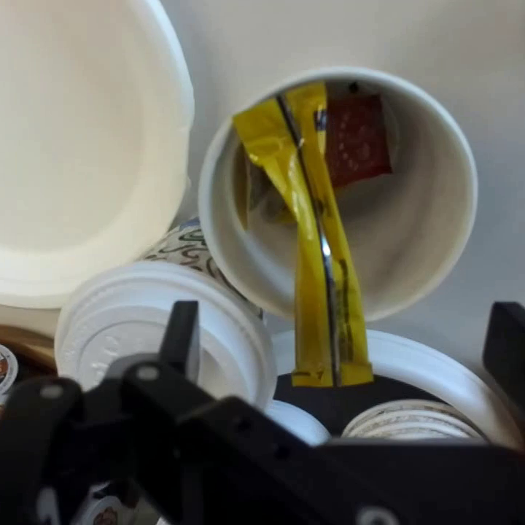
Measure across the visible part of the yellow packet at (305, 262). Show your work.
Physical span: about 10.2 cm
Endpoints: (278, 98), (326, 386)
Span in pixels = sqrt((326 - 278)^2 + (386 - 98)^2) = 292 px
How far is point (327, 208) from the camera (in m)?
0.166
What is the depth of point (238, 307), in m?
0.197
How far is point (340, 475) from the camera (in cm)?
7.6
